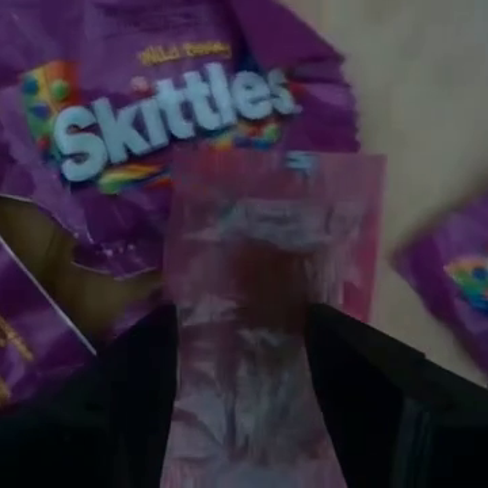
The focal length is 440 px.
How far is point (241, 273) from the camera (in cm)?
10.5
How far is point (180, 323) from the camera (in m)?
0.106
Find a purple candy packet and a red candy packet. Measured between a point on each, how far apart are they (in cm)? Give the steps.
Purple candy packet: pixel (130, 76), depth: about 9.3 cm
Red candy packet: pixel (269, 212), depth: about 10.1 cm
Difference in the image plane: about 4.2 cm
Depth difference = 10.1 - 9.3 = 0.8 cm
Straight-line distance = sqrt(difference in the image plane^2 + depth difference^2) = sqrt(4.2^2 + 0.8^2) = 4.3 cm
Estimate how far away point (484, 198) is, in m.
0.115
